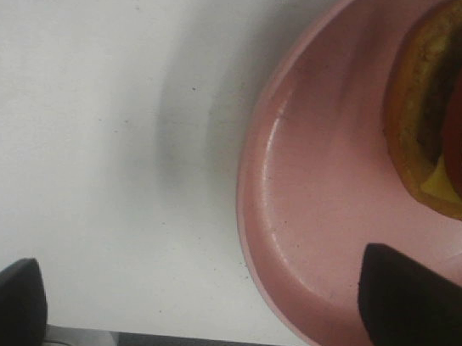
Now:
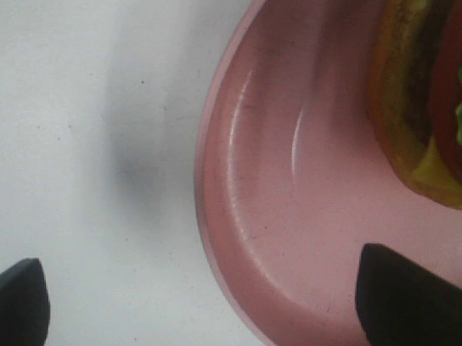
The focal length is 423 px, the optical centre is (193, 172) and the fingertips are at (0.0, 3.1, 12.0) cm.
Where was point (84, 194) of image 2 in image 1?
[130, 181]
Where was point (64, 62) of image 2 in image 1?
[128, 66]
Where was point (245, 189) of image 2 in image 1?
[274, 187]
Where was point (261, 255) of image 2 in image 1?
[280, 245]
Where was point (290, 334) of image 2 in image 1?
[300, 314]
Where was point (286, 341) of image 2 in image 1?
[297, 320]
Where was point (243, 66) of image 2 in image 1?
[286, 85]
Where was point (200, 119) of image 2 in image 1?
[244, 126]
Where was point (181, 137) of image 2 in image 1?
[220, 138]
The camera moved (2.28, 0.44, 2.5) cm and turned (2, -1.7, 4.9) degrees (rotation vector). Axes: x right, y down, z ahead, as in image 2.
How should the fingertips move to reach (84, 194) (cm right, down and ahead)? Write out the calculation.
Same point in image 1: (130, 181)
Lens distortion: small
Without the rotation = (130, 181) rotated by (-2, 1.7, -4.9) degrees = (144, 201)
Shift in x = 144 - 84 = 60 px
Pixels from centre = 144 - 193 = -49 px
Depth = (focal length * move right - pixels from centre * move ahead) / shift = (423 * 2.28 - (-49) * 2.5) / 60 = (964.44 - (-122.5)) / 60 = 1086.94 / 60 = 18.1 cm
Right of the camera = (x - centre x) * depth / focal length = (84 - 193) * 18.1 / 423 = -4.7 cm
Down from the camera = (y - centre y) * depth / focal length = (194 - 172) * 18.1 / 423 = 0.9 cm
Offset = (right, down, depth) - fingertips = (-4.7, 0.9, 18.1) - (0.0, 3.1, 12.0) = (-4.7, -2.2, 6.1) cm
If I closed now, would that point be between the fingertips? no
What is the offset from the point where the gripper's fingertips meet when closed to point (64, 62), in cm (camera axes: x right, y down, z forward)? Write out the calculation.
Same point in image 1: (128, 66)
Lens distortion: small
Without the rotation = (128, 66) rotated by (-2, 1.7, -4.9) degrees = (133, 87)
Shift in x = 133 - 64 = 69 px
Pixels from centre = 133 - 193 = -60 px
Depth = (focal length * move right - pixels from centre * move ahead) / shift = (423 * 2.28 - (-60) * 2.5) / 69 = (964.44 - (-150)) / 69 = 1114.44 / 69 = 16.2 cm
Right of the camera = (x - centre x) * depth / focal length = (64 - 193) * 16.2 / 423 = -4.9 cm
Down from the camera = (y - centre y) * depth / focal length = (62 - 172) * 16.2 / 423 = -4.2 cm
Offset = (right, down, depth) - fingertips = (-4.9, -4.2, 16.2) - (0.0, 3.1, 12.0) = (-4.9, -7.3, 4.2) cm
If I closed now, would that point be between the fingertips? no
